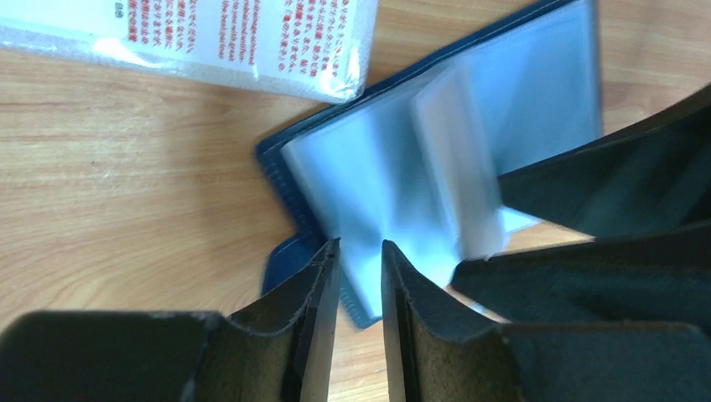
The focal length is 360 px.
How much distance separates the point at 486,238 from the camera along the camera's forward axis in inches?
6.00

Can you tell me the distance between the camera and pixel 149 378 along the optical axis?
30mm

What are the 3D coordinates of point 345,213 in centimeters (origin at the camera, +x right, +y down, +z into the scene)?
(-0.7, 0.4, 14.9)

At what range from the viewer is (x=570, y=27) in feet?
0.506

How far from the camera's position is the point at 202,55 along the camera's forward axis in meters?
0.090

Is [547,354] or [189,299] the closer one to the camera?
[547,354]

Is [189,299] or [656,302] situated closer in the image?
[656,302]

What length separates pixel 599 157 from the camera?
13.8 cm

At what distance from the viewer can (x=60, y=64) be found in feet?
0.335

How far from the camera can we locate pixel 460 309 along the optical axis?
80mm

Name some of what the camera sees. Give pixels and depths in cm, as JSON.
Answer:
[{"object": "white packet", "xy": [210, 42], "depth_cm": 9.0}]

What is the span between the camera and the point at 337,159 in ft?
0.463

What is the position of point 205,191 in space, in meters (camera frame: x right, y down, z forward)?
(-0.056, -0.005, 0.129)

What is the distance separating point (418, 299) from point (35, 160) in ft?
0.390

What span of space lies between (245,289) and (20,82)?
9.6cm

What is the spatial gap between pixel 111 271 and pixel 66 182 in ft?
0.111

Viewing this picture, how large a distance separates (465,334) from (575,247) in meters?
0.060

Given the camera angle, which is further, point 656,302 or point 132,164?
point 132,164
